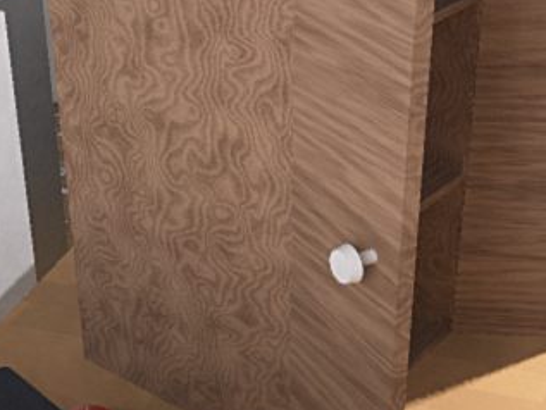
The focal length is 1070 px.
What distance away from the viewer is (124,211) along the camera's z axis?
38.60 inches

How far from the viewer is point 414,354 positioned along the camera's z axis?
3.641ft

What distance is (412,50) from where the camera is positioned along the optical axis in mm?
656

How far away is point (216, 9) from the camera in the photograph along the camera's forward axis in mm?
818

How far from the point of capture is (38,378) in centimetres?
108.6

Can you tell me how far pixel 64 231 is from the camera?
9.440ft

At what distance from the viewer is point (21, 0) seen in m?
2.493

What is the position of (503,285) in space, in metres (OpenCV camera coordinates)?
(0.240, 0.083, 1.124)

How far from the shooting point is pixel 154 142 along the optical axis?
0.919m

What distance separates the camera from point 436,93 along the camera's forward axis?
104.8cm

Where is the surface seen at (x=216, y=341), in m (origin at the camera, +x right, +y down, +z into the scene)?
(-0.051, 0.124, 0.970)
